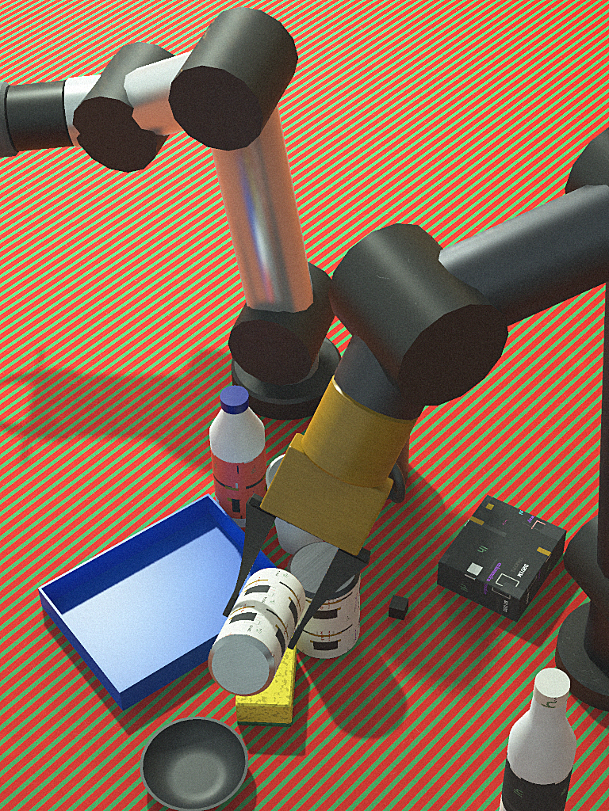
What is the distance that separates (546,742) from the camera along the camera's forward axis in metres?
1.388

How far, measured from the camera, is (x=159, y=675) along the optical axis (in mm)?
1618

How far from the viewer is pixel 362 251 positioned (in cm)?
116.4

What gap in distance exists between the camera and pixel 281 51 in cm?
162.1

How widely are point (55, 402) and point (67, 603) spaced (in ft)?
1.006

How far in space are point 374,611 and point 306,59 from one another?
40.62 inches

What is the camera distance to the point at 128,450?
186.2cm

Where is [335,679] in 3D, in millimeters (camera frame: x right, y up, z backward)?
(32, -282, -1637)

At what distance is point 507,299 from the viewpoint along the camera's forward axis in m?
1.143

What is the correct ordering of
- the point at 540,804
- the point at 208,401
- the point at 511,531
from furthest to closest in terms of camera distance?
the point at 208,401 → the point at 511,531 → the point at 540,804

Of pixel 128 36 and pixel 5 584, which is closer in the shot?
pixel 5 584

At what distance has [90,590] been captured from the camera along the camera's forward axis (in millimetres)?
1718

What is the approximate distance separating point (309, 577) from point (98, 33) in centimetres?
119.9

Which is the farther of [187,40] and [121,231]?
[187,40]

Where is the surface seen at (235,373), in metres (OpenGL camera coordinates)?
(-0.083, 0.038, -1.899)

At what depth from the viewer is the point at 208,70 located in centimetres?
156.6

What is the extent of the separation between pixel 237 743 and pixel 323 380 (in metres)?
0.493
